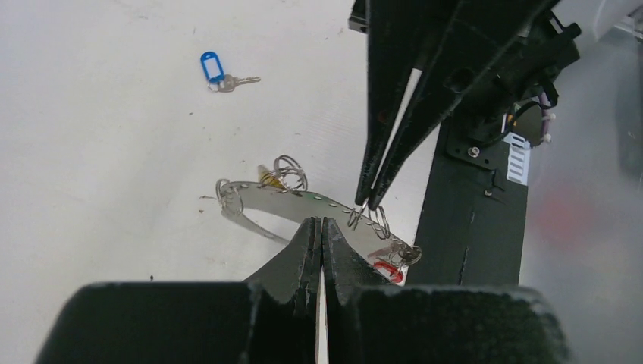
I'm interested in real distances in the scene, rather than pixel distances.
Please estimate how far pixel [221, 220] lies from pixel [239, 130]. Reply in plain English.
Roughly 4.3 inches in a straight line.
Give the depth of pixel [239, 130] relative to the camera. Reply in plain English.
It's 15.3 inches away.
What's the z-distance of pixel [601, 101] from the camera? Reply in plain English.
Somewhere near 19.6 inches.
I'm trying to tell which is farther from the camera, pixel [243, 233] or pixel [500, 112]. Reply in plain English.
Pixel [500, 112] lies farther out.
